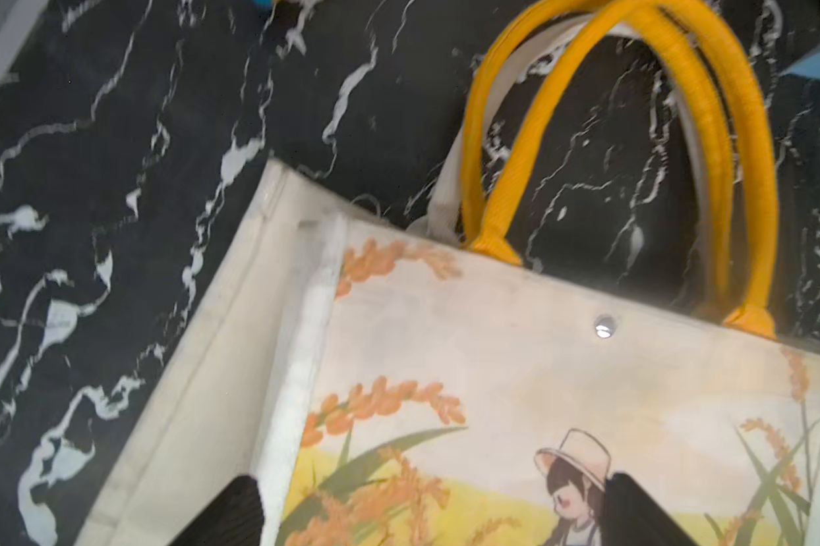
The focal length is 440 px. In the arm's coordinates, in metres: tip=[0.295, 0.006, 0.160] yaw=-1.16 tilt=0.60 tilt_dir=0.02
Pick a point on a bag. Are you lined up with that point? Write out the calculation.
Bag: pixel (471, 385)
Where the gripper would land if lowered straight down: (374, 389)
Gap right in the picture ≈ 0.046 m
Gap up in the picture ≈ -0.002 m
Picture right, in the arm's axes = (cos(yaw), sin(yaw)) = (cos(-1.16), sin(-1.16)) = (0.399, -0.917)
Picture up, in the arm's axes = (-sin(yaw), cos(yaw)) = (0.917, 0.399)
Move = gap right × picture right + gap up × picture up = 0.046 × (0.399, -0.917) + (-0.002) × (0.917, 0.399) = (0.017, -0.043) m
Goal = tip + move = (0.295, 0.006) + (0.017, -0.043) = (0.312, -0.037) m
Length of the move = √(0.017² + (-0.043)²) = 0.046 m
Lined up (within 0.02 m)? 0.046 ≥ 0.02, so no
